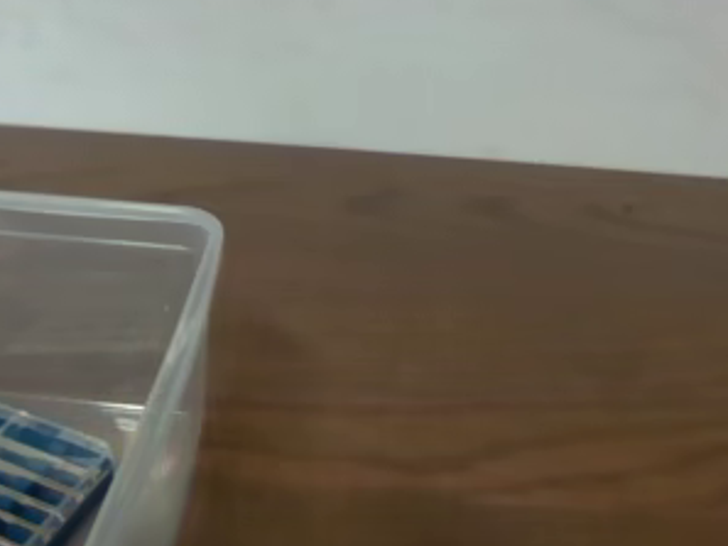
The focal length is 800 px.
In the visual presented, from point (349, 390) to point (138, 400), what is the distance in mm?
96

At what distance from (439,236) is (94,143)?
273 mm

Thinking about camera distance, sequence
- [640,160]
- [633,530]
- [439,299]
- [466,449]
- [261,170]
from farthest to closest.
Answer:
[640,160] → [261,170] → [439,299] → [466,449] → [633,530]

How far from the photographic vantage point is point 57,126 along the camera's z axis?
24.07 inches

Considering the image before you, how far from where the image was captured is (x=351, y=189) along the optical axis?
55.4cm

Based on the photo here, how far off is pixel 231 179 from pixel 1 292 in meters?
0.245

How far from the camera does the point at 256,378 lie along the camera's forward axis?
0.377 metres

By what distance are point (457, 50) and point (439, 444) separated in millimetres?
325

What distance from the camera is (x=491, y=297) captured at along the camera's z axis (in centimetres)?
45.3

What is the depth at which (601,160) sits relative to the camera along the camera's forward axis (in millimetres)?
612

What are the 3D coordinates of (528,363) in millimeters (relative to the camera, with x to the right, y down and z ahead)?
(82, 46, 402)

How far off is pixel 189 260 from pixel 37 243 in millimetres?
61

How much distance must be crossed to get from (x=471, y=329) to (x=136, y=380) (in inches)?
6.89

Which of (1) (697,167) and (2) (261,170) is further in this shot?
(1) (697,167)

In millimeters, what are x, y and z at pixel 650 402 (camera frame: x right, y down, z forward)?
(137, 62, 382)

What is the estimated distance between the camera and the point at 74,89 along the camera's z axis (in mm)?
596

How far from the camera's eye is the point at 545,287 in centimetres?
46.5

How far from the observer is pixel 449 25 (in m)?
0.563

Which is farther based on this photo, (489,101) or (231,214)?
(489,101)

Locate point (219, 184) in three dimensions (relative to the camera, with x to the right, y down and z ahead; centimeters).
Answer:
(-10.0, -6.0, 54.6)

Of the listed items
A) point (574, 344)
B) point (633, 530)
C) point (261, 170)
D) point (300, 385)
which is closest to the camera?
point (633, 530)

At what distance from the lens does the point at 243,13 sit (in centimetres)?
56.2
